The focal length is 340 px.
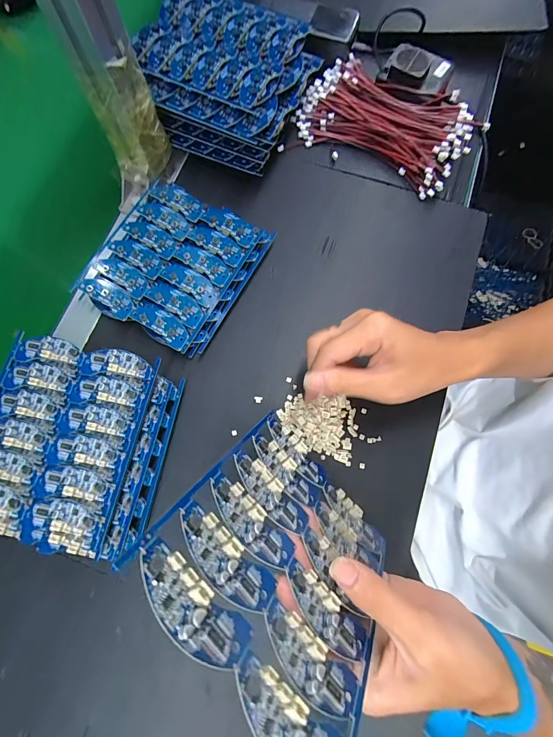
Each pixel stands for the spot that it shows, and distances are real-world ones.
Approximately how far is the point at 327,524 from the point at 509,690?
0.420 ft

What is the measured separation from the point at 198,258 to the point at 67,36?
186mm

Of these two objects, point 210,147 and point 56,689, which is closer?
point 56,689

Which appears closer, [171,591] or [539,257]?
[171,591]

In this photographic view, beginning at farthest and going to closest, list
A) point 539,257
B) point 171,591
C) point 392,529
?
1. point 539,257
2. point 392,529
3. point 171,591

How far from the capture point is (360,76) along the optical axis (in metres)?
0.41

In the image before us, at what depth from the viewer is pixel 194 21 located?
35.9cm

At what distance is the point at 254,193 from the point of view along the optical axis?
415 millimetres

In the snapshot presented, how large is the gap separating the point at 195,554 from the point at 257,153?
1.286 feet

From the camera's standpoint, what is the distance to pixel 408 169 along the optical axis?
400mm

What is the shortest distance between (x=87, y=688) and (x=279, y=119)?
0.56 m

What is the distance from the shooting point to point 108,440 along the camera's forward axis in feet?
0.94

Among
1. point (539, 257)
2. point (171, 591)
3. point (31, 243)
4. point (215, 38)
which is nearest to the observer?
point (171, 591)

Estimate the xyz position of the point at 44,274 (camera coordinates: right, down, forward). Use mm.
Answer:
(-544, -220, 793)

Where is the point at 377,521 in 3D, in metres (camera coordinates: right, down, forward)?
(0.093, 0.140, 0.310)

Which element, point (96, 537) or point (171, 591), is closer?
point (171, 591)

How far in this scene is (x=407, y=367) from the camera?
245 millimetres

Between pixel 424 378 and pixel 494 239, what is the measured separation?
1.28 metres

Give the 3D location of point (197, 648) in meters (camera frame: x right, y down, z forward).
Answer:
(-0.033, 0.116, 0.140)

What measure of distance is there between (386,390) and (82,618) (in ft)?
1.03

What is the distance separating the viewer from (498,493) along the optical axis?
389mm

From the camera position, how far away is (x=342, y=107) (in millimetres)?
409

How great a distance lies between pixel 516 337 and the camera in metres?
0.28
